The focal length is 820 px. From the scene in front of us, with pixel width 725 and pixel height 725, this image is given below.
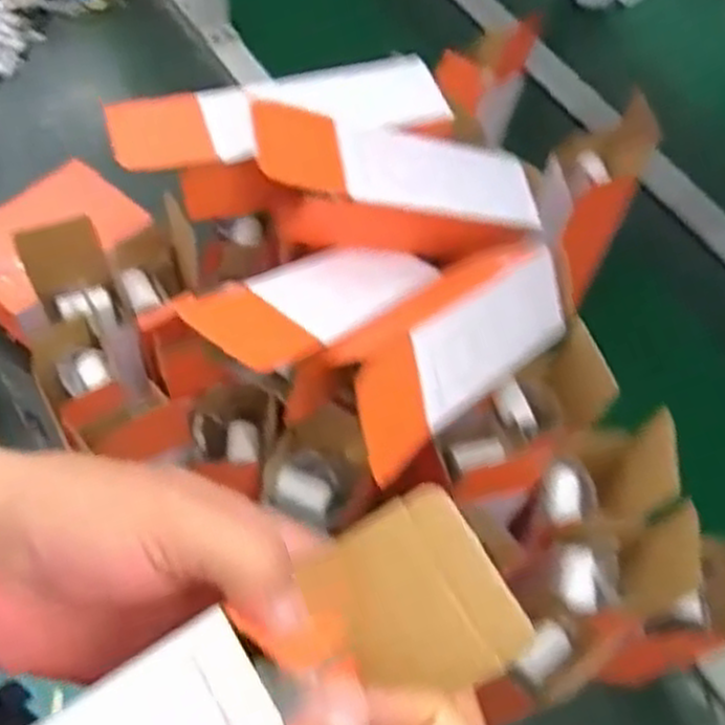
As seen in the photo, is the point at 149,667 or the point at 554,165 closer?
the point at 149,667

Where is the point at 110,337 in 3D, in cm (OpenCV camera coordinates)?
(-19.4, -1.9, 61.6)

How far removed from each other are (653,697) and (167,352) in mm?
483

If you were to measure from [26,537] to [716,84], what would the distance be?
1.202 metres

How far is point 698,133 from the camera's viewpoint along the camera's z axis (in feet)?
3.993

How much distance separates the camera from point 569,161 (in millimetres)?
763

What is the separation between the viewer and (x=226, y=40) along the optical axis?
107.2 cm

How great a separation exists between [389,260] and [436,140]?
0.095 metres

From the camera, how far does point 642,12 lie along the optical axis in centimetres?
117.9

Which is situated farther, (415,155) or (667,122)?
(667,122)

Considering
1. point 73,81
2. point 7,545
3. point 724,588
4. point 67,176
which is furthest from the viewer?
point 73,81

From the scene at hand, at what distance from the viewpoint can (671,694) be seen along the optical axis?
67.9 cm

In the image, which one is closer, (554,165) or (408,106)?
(408,106)

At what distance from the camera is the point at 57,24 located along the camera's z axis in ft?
3.622

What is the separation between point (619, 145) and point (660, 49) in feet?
1.823

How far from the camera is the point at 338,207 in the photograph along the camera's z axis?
0.548 m

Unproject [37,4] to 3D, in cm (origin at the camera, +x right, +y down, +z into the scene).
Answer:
(-44.2, -48.5, 109.1)

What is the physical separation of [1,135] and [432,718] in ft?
3.238

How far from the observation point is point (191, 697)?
240 millimetres

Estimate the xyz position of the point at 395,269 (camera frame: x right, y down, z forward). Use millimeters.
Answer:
(23, -66, 586)

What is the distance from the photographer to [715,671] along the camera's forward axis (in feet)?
2.305

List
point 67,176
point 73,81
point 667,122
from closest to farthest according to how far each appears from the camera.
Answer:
point 67,176
point 73,81
point 667,122

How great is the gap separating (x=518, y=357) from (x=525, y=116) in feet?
2.237
